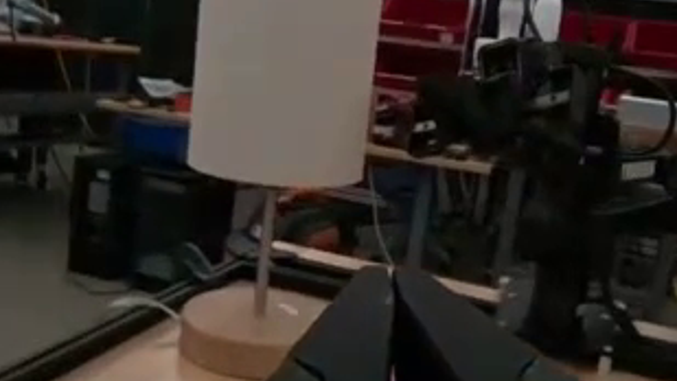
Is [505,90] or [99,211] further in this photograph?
[99,211]

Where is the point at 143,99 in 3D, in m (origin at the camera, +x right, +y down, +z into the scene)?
(-0.904, -0.422, 3.280)

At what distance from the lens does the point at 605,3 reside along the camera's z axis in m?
3.693

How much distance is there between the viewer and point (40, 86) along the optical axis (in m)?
3.788

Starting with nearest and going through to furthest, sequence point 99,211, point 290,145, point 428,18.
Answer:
point 290,145 → point 99,211 → point 428,18

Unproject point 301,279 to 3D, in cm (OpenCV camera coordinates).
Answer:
(-4.4, 10.4, 83.7)

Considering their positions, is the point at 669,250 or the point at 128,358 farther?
the point at 669,250

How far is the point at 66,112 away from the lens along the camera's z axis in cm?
377.2

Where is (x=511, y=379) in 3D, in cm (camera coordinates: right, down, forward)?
(1.7, 1.9, 7.0)

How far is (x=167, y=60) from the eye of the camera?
4340 millimetres

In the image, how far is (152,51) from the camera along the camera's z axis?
171.76 inches

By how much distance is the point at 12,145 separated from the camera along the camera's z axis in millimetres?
3718

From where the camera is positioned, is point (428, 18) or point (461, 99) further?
point (428, 18)

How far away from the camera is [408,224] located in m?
3.341

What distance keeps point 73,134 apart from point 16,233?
0.679 m

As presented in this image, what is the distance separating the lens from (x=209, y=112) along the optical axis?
585 mm

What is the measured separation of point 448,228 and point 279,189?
2.838 m

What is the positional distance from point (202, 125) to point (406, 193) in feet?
9.230

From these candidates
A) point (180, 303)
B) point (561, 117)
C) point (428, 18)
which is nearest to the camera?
point (561, 117)

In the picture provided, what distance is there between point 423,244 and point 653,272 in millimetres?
1120

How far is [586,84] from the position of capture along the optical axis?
630mm

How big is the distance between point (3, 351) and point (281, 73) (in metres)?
2.205

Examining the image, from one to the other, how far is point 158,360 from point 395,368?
555 mm
